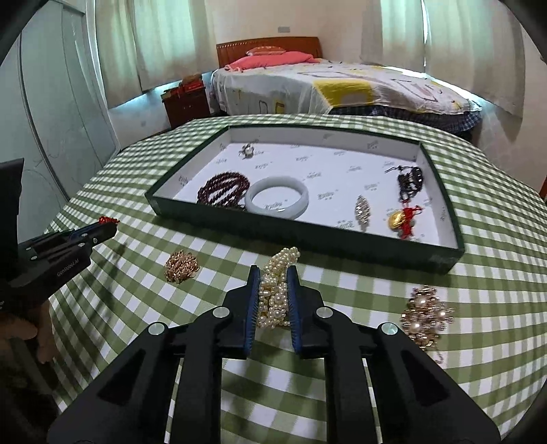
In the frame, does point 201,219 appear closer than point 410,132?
Yes

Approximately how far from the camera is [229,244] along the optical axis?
0.20 metres

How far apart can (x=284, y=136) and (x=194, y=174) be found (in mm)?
157

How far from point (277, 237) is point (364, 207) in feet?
0.31

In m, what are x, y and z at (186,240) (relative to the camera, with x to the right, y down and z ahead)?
(-0.091, 0.021, 0.207)

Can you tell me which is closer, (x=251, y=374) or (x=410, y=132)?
(x=251, y=374)

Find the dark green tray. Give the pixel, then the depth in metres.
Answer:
(307, 239), 0.168 metres

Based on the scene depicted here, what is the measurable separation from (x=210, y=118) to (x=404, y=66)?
172.7cm

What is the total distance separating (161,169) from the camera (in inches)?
13.53

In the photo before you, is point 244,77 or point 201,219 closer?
point 201,219

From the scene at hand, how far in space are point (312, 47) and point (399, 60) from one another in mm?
1408

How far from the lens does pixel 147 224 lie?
234 millimetres

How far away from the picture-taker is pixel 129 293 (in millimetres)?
163

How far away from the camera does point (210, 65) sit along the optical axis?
180.1cm

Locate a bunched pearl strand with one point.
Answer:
[273,301]

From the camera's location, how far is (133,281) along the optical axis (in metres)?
0.17

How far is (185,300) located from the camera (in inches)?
6.18

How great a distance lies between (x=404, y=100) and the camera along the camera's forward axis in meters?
0.60

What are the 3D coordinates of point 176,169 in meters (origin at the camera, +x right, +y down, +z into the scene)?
(-0.134, -0.070, 0.263)

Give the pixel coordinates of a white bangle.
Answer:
(276, 197)
